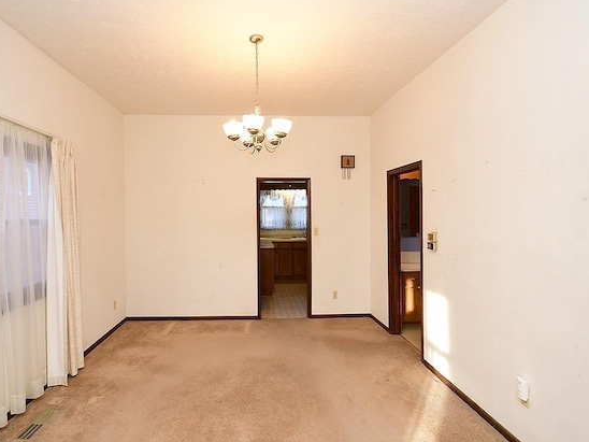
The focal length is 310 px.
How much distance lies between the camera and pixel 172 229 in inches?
174

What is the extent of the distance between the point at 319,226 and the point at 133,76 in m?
2.94

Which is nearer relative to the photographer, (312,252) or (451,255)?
(451,255)

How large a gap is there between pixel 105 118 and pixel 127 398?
3.16m

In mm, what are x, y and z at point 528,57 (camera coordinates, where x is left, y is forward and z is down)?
(-1420, 1916, -995)

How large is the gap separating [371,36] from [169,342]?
3788 millimetres

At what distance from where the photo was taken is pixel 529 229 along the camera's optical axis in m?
1.94

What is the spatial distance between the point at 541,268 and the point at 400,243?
6.76ft

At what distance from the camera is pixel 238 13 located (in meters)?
2.14

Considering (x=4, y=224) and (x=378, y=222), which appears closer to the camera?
(x=4, y=224)

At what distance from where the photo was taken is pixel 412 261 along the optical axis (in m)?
4.21

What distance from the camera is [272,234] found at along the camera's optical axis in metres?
7.99

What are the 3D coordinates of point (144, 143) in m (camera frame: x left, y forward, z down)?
(2.14, 4.34, -1.11)

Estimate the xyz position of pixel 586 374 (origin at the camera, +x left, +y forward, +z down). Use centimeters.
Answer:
(-148, 161, 78)

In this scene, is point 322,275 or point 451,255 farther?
point 322,275

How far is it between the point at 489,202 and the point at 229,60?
2457mm

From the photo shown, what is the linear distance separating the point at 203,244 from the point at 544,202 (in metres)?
3.84

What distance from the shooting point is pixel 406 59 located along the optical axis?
2855 millimetres

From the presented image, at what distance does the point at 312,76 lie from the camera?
316 centimetres

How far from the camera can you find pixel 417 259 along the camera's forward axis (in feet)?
14.0

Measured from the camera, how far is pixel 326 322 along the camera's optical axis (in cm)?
443

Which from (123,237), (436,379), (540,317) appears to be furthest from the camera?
(123,237)

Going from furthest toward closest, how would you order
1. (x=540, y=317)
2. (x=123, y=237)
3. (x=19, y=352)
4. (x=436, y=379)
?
1. (x=123, y=237)
2. (x=436, y=379)
3. (x=19, y=352)
4. (x=540, y=317)
